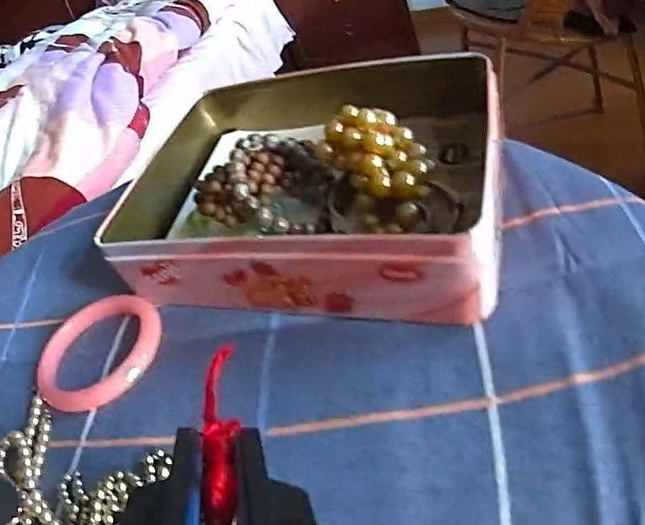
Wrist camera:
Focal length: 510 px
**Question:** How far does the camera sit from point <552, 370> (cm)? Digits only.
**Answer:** 17.6

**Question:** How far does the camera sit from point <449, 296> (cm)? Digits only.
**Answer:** 19.3

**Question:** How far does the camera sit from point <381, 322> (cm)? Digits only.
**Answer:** 21.8

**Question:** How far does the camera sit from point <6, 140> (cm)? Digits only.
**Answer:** 77.4

